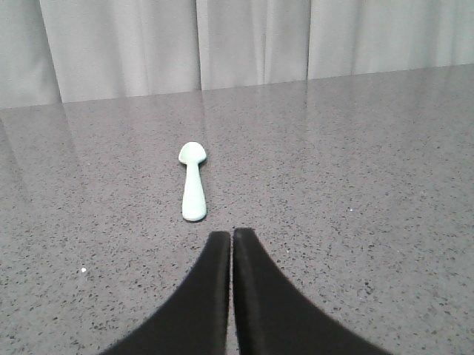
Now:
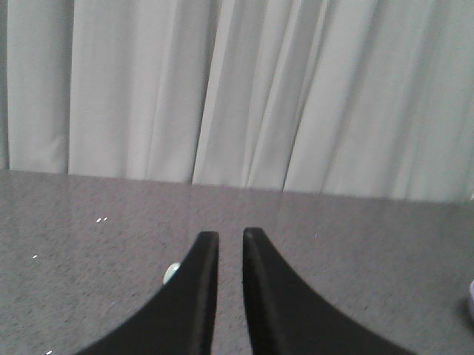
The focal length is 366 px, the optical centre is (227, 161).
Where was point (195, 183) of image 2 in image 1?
[205, 89]
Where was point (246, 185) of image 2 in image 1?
[263, 80]
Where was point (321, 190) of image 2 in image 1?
[352, 70]
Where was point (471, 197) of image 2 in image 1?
out of view
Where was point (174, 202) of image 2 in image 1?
[184, 104]
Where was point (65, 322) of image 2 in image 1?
[65, 208]
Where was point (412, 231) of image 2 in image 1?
[470, 82]
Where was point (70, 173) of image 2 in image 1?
[64, 101]
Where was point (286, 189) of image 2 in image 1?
[310, 77]
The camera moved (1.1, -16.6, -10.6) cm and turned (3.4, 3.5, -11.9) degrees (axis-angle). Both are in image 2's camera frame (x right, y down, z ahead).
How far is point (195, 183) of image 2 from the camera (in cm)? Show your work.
In image 1: (205, 89)
Lens distortion: small
Corrected for the turn = (205, 89) rotated by (-3.4, -3.5, 11.9) degrees = (196, 106)
Parallax in y = 106 − 183 = -77 px
Pixels from centre = 106 − 161 = -55 px
Depth = (focal length × move down − pixels from centre × move ahead) / parallax = (366 × (-16.6) − (-55) × (-10.6)) / (-77) = (-6075.6 − 583) / (-77) = -6658.6 / (-77) = 86.5 cm
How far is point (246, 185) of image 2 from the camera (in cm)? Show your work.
In image 1: (263, 80)
Lens distortion: small
Corrected for the turn = (263, 80) rotated by (-3.4, -3.5, 11.9) degrees = (254, 109)
Parallax in y = 109 − 185 = -76 px
Pixels from centre = 109 − 161 = -52 px
Depth = (focal length × move down − pixels from centre × move ahead) / parallax = (366 × (-16.6) − (-52) × (-10.6)) / (-76) = (-6075.6 − 551.2) / (-76) = -6626.8 / (-76) = 87.2 cm
